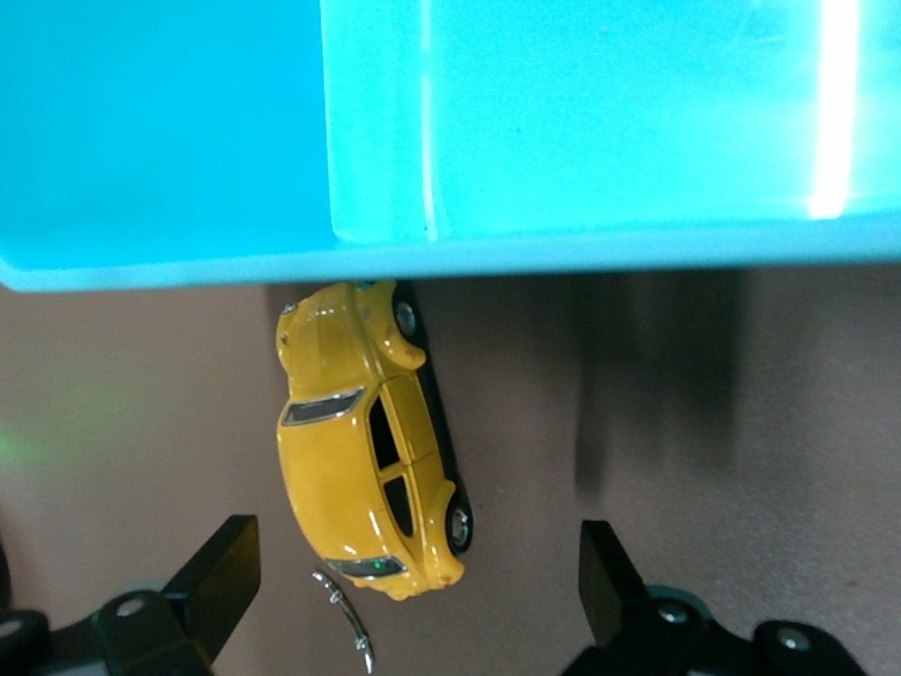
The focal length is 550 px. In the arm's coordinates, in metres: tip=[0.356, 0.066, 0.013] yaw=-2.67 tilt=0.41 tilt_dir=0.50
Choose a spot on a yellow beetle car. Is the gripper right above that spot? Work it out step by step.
Yellow beetle car: at (376, 496)
Where the gripper would land: (423, 547)
Error right in the image ≈ -0.010 m
Error up in the image ≈ 0.018 m
Image right, in the arm's axes = (cos(yaw), sin(yaw)) = (cos(-2.67), sin(-2.67)) = (-0.891, -0.454)
Image up, in the arm's axes = (-sin(yaw), cos(yaw)) = (0.454, -0.891)
Move = error right × image right + error up × image up = -0.010 × (-0.891, -0.454) + 0.018 × (0.454, -0.891) = (0.017, -0.011) m
Target = tip + move = (0.356, 0.066) + (0.017, -0.011) = (0.373, 0.055) m
Distance to move = √(0.017² + (-0.011)²) = 0.02025 m
Lined up (within 0.02 m)? 0.02025 ≥ 0.02, so no
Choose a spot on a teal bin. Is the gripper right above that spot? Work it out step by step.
Teal bin: at (232, 141)
Where the gripper would land: (423, 547)
Error right in the image ≈ -0.050 m
Error up in the image ≈ 0.122 m
Image right, in the arm's axes = (cos(yaw), sin(yaw)) = (cos(-2.67), sin(-2.67)) = (-0.891, -0.454)
Image up, in the arm's axes = (-sin(yaw), cos(yaw)) = (0.454, -0.891)
Move = error right × image right + error up × image up = -0.050 × (-0.891, -0.454) + 0.122 × (0.454, -0.891) = (0.100, -0.086) m
Target = tip + move = (0.356, 0.066) + (0.100, -0.086) = (0.456, -0.020) m
Distance to move = √(0.100² + (-0.086)²) = 0.132 m
Lined up (within 0.02 m)? 0.132 ≥ 0.02, so no
